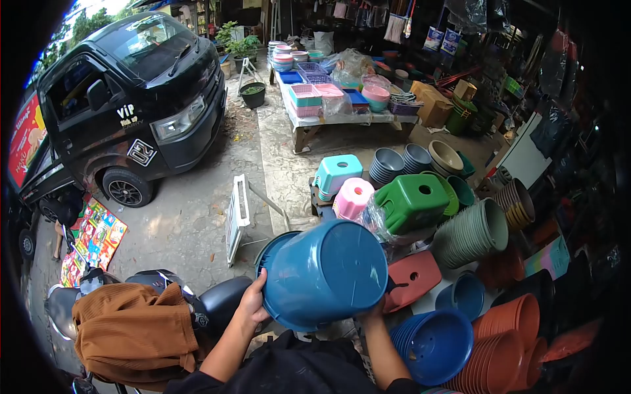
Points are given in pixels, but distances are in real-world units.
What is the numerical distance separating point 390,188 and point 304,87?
4.974 feet

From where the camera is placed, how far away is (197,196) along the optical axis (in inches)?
67.41

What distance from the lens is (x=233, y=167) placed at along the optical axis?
6.343 ft

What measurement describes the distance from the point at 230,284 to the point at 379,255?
0.726 meters

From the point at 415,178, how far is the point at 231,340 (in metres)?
0.755

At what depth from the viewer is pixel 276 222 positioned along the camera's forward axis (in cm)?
161.6

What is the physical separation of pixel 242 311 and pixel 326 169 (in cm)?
86.2

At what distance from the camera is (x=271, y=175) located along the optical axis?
1.908 meters

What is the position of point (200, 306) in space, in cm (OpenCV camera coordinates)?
(-46.8, 43.2, 63.4)

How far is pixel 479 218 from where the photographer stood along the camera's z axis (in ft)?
2.126

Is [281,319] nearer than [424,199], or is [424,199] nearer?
[281,319]

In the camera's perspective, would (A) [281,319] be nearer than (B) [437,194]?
Yes

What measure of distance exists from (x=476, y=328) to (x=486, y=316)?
90 millimetres

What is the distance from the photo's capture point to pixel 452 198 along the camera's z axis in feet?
3.426

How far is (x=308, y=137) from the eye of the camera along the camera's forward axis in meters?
1.899

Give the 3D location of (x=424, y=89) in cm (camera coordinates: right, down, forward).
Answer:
(173.4, -177.5, 256.4)

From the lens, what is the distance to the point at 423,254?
742mm

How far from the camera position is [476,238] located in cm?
65.8

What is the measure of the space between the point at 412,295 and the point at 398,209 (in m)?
0.345

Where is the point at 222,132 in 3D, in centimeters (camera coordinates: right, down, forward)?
(-116.9, -82.6, 220.7)
